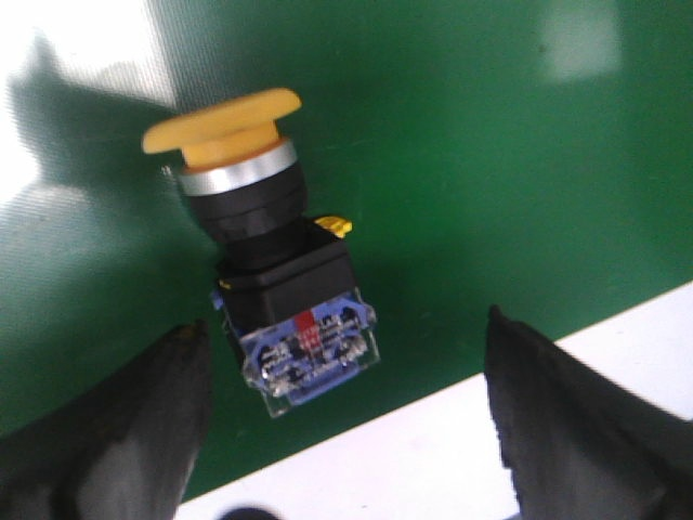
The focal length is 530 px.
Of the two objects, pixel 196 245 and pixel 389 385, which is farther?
pixel 389 385

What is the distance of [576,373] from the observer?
3.45 inches

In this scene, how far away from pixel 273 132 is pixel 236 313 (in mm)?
44

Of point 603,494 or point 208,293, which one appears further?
point 208,293

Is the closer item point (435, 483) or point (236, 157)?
point (236, 157)

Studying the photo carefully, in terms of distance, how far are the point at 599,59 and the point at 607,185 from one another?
0.040 m

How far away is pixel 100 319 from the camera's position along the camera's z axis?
141mm

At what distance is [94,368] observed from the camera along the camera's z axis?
0.143 meters

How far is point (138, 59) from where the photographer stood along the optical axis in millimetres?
131

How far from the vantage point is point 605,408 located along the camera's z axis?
0.076m

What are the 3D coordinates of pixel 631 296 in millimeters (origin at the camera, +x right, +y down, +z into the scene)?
(100, 21, 188)

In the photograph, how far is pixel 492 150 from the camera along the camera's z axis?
159 millimetres

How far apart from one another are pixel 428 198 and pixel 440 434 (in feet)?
0.435

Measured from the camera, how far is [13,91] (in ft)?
0.409

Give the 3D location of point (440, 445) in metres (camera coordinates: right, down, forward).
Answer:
(0.042, 0.096, 0.244)

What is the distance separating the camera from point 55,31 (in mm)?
125

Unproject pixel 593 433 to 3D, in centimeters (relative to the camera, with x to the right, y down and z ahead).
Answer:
(3.4, 2.8, 7.5)

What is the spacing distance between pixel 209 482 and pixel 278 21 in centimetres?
13.3

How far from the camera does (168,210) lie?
143 mm

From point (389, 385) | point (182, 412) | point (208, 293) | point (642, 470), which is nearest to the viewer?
point (642, 470)

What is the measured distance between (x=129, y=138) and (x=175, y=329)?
0.056 meters

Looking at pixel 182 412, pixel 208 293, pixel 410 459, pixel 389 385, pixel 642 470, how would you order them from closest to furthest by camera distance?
pixel 642 470
pixel 182 412
pixel 208 293
pixel 389 385
pixel 410 459

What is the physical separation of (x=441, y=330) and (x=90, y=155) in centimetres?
11.5
